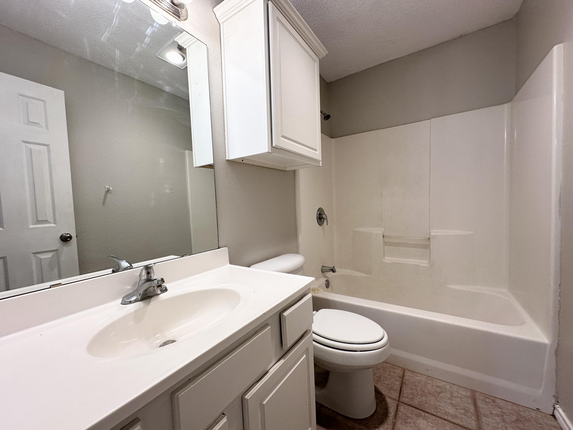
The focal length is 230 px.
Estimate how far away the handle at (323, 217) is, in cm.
227.7
